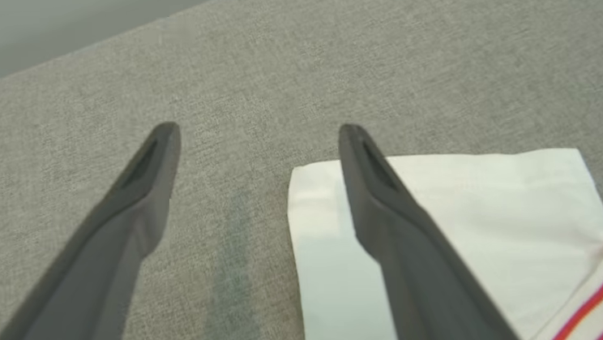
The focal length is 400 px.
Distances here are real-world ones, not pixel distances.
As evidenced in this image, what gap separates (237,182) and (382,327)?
0.09 metres

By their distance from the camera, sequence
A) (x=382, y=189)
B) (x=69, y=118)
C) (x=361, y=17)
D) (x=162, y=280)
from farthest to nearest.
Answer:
(x=361, y=17) → (x=69, y=118) → (x=162, y=280) → (x=382, y=189)

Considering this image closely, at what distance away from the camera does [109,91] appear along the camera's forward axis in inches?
8.13

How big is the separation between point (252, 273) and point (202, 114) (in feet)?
0.27

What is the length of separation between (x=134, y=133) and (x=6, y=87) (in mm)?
98

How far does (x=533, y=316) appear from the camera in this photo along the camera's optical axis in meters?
0.17

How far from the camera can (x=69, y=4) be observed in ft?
1.44

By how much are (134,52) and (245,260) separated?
139 mm

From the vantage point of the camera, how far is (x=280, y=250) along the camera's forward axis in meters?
0.18

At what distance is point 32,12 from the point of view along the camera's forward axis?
42.3 cm

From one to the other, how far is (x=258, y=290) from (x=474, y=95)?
13.9 centimetres

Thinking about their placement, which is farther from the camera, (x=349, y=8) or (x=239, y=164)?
(x=349, y=8)

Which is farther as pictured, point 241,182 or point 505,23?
point 505,23

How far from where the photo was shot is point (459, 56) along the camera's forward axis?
0.698ft

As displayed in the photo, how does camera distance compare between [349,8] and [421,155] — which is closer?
[421,155]

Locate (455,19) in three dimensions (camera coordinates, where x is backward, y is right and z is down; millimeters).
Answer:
(-222, 86, -84)

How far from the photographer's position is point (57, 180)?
18.7cm

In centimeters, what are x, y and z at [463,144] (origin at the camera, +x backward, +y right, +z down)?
(-19.5, 7.5, -1.3)

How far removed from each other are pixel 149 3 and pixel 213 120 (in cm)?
39.5

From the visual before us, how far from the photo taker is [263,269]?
175mm

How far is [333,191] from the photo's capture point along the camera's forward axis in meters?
0.18

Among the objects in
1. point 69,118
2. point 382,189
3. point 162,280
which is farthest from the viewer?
point 69,118

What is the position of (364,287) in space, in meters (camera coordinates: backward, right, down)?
(-0.172, 0.025, 0.047)
